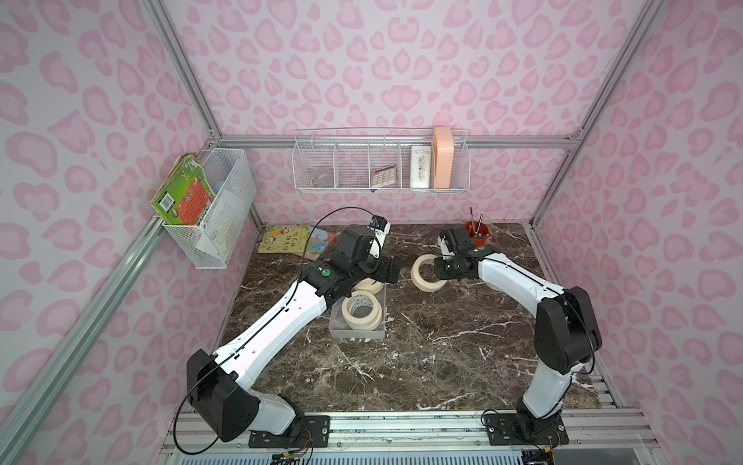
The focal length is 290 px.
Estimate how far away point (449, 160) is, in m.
0.849
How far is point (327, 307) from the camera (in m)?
0.532
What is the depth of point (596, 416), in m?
0.781
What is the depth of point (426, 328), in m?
0.934
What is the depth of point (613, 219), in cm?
87.2
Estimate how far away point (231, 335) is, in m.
0.932
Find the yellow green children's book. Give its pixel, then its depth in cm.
(279, 238), 118.2 cm
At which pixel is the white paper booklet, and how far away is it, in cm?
(218, 242), 74.6 cm
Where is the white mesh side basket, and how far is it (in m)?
(213, 243), 0.741 m
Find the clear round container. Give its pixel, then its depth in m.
(321, 180), 0.953 m
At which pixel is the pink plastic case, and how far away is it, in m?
(442, 136), 0.841 m
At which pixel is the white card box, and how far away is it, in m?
(420, 155), 0.937 m
